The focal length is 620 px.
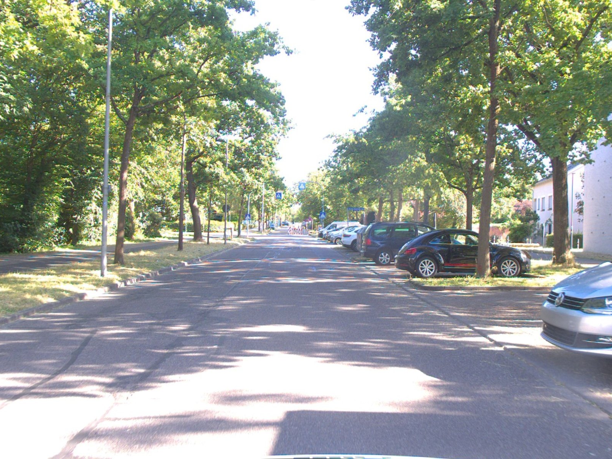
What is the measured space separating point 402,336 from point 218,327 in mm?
2798

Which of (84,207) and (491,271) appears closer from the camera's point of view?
(491,271)

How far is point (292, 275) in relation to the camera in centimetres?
1910

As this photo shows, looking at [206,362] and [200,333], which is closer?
[206,362]

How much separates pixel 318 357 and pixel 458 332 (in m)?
2.78

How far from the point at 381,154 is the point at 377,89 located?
11348 mm

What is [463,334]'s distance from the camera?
8.92m

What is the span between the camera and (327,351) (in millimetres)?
7597

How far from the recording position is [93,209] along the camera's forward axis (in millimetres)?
36978

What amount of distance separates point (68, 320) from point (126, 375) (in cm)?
450

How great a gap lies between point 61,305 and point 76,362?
5.58m

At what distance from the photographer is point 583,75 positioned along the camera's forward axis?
1422 centimetres

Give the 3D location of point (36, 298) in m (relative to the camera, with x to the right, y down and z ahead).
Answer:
(-5.27, 1.29, 12.11)

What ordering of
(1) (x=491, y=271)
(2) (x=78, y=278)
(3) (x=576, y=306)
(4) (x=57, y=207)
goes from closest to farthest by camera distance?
(3) (x=576, y=306) → (2) (x=78, y=278) → (1) (x=491, y=271) → (4) (x=57, y=207)

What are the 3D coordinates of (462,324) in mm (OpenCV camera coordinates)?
(2472, 1435, 9757)

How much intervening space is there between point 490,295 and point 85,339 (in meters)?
9.23

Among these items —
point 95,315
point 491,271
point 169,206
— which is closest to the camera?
point 95,315

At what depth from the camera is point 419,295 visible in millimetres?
14000

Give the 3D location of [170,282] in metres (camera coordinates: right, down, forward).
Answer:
(-3.89, 1.44, 17.66)

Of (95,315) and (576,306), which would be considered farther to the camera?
(95,315)

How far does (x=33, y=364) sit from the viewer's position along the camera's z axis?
6980 millimetres

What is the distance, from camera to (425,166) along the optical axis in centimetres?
2985

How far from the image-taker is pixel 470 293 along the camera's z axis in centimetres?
1462
